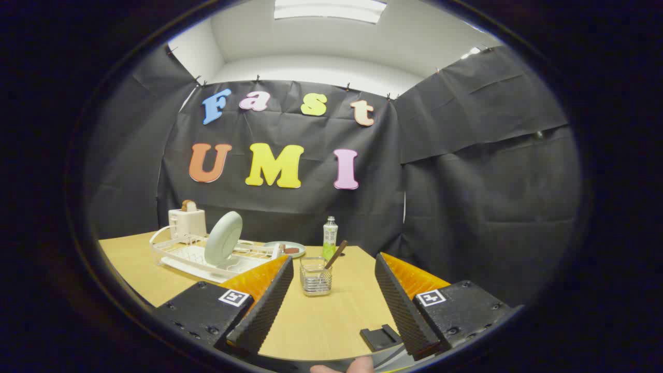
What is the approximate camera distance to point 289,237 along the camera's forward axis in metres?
0.948

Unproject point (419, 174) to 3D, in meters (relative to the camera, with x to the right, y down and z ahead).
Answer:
(0.558, -0.120, 1.014)

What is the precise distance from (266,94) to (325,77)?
1.980 feet

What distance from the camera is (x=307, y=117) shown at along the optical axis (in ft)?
3.617

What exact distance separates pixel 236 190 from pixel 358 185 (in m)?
0.791

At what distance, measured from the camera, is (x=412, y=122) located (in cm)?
109.2

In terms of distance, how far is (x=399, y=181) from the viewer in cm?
116.2

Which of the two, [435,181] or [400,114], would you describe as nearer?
[435,181]

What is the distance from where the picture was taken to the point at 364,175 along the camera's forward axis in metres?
1.129

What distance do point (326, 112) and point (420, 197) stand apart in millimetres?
987

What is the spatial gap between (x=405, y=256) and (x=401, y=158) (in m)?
0.841

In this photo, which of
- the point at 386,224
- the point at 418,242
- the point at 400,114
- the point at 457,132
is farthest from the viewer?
the point at 400,114

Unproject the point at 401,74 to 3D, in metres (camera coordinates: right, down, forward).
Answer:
(0.727, -1.488, 1.307)

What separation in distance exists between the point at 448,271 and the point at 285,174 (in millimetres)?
1178

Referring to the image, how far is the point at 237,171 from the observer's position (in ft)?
3.006

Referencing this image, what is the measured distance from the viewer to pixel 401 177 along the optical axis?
1171 mm

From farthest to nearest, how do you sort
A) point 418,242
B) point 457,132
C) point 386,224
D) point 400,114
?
point 400,114 → point 386,224 → point 418,242 → point 457,132

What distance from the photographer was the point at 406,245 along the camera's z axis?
1028 mm

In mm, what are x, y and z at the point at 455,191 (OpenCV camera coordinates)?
(648, 6, 737)

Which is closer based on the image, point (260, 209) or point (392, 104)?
point (260, 209)

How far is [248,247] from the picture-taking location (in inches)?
23.19

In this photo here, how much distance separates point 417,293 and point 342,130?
122.9 centimetres

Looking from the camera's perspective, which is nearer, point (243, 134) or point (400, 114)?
point (243, 134)
